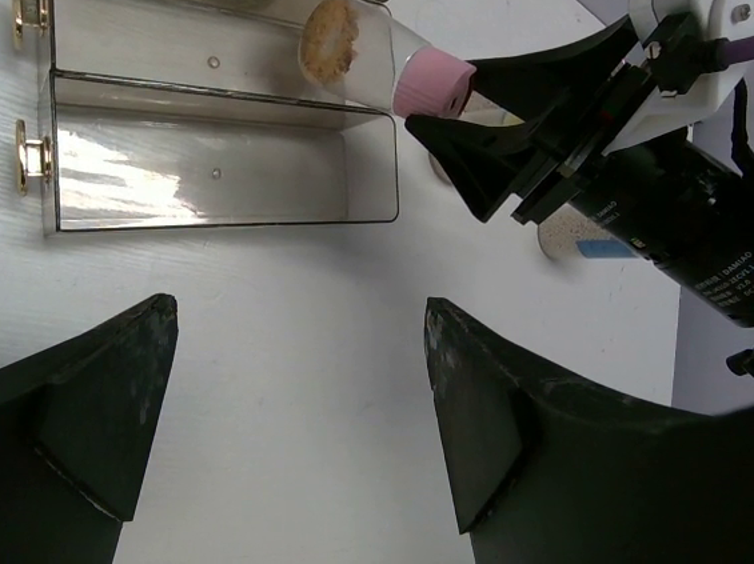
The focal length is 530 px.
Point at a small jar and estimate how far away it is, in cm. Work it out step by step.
Location: (358, 54)
Edge pixels: (302, 33), (470, 89)
Size in pixels = √((470 − 302)² + (89 − 33)²) = 177 px
Actual size ≈ 11.4 cm
Distance from the camera = focal length × actual size / size in pixels = 530 × 11.4 / 177 = 34.1 cm
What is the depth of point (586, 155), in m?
0.225
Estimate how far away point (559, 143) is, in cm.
22.5
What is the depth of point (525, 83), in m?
0.305
